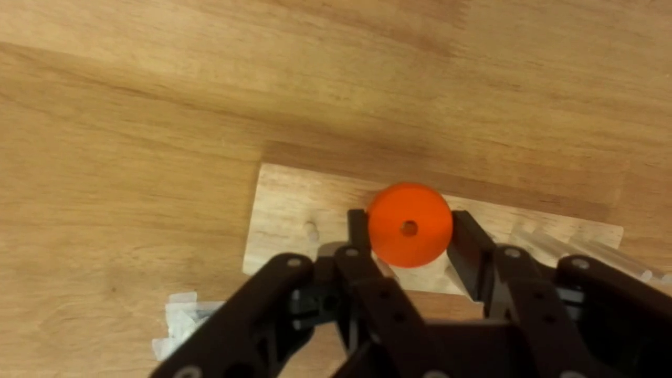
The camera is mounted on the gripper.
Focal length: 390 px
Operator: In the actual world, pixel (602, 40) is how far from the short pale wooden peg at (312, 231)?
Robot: 17.9 cm.
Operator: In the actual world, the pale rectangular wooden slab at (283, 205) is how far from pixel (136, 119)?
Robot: 7.0 cm.
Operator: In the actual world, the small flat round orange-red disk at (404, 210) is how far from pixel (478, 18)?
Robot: 10.0 cm.
